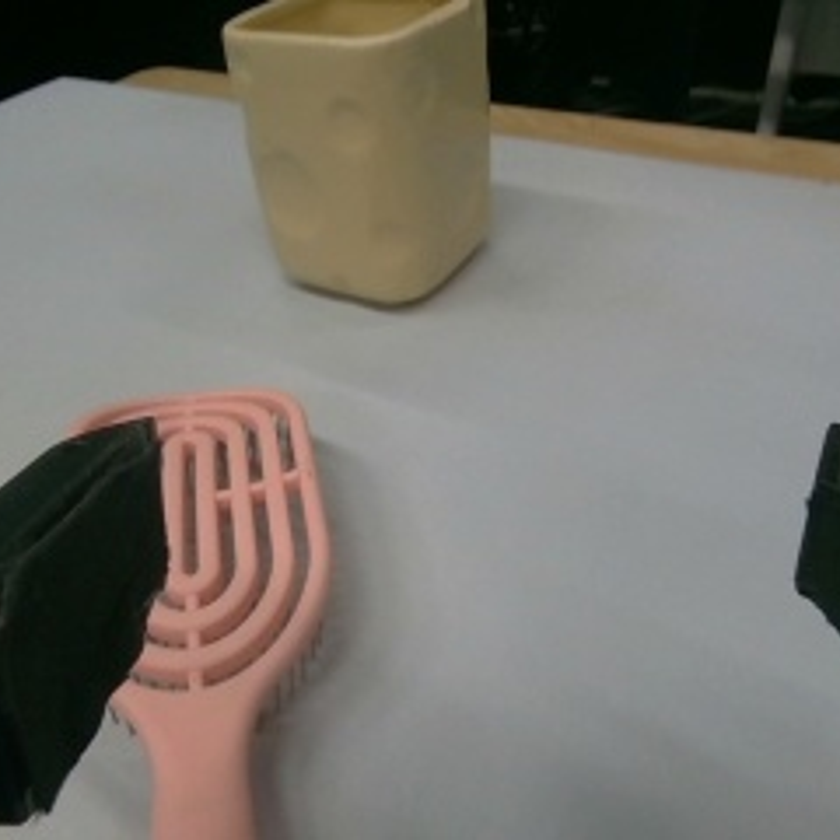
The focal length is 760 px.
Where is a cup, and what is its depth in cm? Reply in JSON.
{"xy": [358, 71], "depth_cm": 25.9}
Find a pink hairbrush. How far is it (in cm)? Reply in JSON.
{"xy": [239, 607], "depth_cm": 19.0}
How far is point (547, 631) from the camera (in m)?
0.206
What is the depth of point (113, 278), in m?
0.376
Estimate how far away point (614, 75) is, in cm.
169.6
